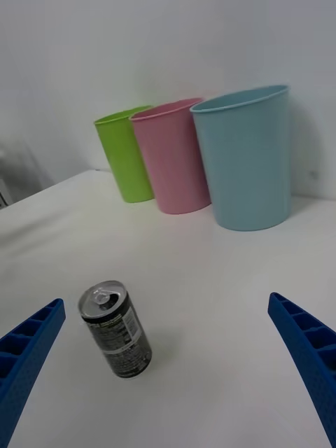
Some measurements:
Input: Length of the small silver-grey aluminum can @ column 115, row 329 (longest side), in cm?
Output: Roughly 11.3 centimeters.
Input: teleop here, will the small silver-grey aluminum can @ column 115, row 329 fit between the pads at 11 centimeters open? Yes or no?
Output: yes
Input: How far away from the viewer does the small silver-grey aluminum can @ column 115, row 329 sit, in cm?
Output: Depth: 27.4 centimeters.
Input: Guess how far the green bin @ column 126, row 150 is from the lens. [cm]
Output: Estimated at 68.7 centimeters.
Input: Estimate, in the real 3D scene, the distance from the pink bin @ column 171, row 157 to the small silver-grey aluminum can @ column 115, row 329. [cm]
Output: They're about 39.2 centimeters apart.
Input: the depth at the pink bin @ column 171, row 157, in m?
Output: The camera is 0.573 meters from the pink bin @ column 171, row 157.
